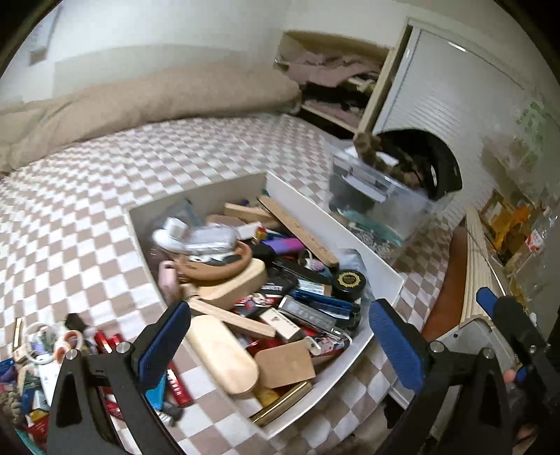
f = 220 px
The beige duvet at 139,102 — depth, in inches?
23.4 inches

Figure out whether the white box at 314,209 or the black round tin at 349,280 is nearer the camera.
the black round tin

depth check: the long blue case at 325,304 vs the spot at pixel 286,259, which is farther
the spot at pixel 286,259

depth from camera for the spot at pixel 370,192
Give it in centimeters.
32.9 centimeters

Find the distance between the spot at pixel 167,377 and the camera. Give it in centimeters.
19.2 centimeters

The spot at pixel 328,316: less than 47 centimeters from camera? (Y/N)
Y

